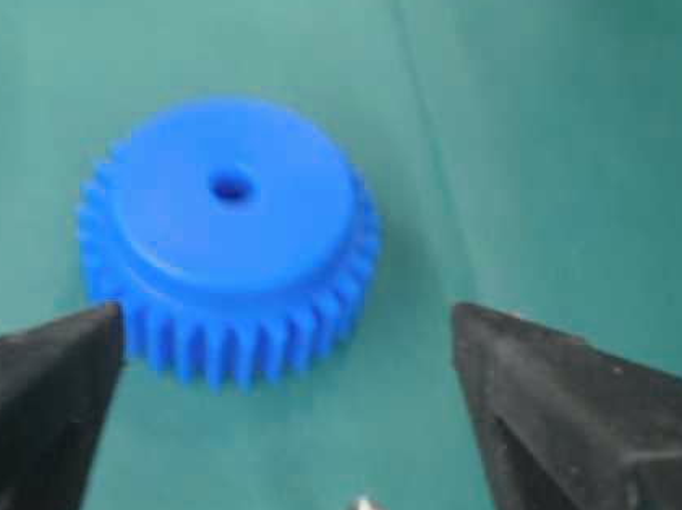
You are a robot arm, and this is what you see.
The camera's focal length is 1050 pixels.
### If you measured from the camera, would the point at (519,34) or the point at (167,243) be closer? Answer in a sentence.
Of the point at (519,34) and the point at (167,243), the lower depth value goes to the point at (167,243).

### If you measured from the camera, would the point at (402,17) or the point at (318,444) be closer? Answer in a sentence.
Of the point at (402,17) and the point at (318,444), the lower depth value goes to the point at (318,444).

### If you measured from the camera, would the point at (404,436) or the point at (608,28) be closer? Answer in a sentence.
Of the point at (404,436) and the point at (608,28), the lower depth value goes to the point at (404,436).

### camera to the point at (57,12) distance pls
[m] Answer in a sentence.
From where the picture was taken, the point at (57,12) is about 0.444 meters away.

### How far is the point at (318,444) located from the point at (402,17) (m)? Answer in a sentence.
The estimated distance from the point at (402,17) to the point at (318,444) is 0.211 meters.

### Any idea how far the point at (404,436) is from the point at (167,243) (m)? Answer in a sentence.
Between the point at (404,436) and the point at (167,243), the distance is 0.097 meters.

